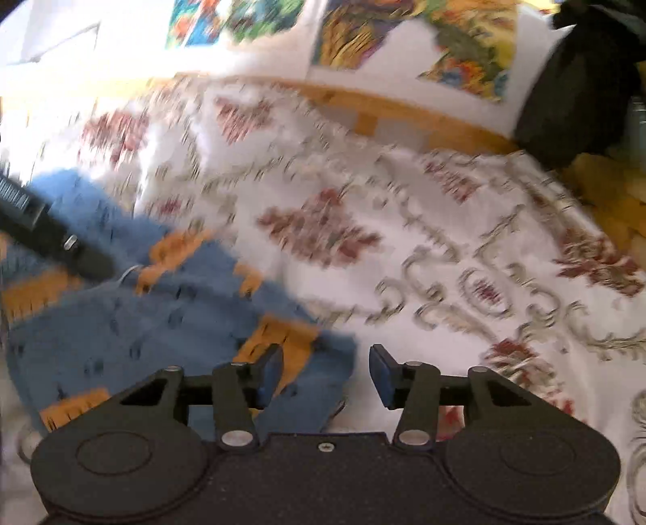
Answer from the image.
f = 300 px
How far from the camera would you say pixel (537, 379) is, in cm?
16.7
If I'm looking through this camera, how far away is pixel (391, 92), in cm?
64.3
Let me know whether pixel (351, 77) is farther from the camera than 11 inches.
Yep
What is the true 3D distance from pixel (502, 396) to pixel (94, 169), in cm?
46.3
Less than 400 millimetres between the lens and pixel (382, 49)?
Nope
